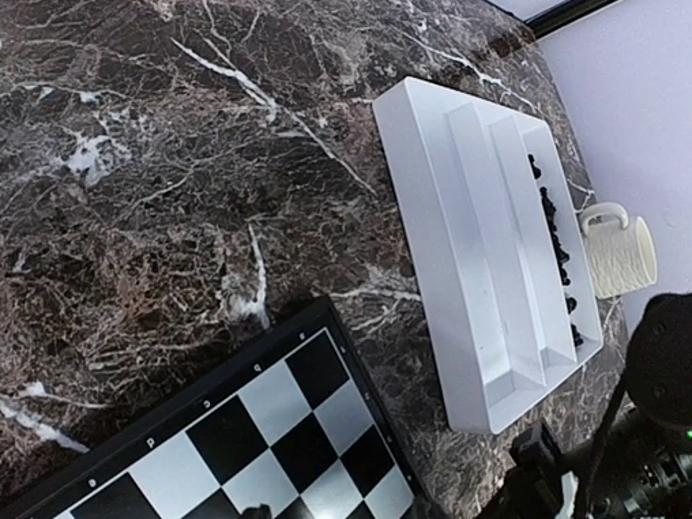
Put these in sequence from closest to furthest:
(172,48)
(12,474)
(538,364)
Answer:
(12,474)
(172,48)
(538,364)

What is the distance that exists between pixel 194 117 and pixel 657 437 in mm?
303

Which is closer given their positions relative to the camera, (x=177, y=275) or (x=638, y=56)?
(x=177, y=275)

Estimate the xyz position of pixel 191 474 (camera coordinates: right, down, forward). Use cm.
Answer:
(-6.8, 9.4, 18.3)

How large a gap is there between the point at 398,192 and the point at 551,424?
290 mm

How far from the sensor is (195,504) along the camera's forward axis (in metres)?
0.180

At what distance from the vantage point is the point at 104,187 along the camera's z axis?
20.4 cm

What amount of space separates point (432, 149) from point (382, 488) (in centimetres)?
26.5

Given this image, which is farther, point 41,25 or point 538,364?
point 538,364

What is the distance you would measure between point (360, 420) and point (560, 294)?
0.275m

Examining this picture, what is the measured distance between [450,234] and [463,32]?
0.324 m

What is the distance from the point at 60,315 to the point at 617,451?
11.00 inches

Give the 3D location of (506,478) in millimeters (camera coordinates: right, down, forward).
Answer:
(87, 117, 222)

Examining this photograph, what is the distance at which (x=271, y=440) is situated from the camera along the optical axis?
213mm

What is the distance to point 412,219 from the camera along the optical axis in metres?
0.331

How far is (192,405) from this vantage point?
0.193 metres

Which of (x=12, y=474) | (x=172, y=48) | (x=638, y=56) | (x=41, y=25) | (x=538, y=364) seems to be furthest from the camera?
(x=638, y=56)

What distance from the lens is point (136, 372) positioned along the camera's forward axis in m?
0.196

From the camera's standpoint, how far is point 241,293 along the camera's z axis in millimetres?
242

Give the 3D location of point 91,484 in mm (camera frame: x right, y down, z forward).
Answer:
(-103, 90, 155)

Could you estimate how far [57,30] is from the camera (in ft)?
0.653

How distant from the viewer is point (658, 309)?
0.167m

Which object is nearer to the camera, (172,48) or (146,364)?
(146,364)
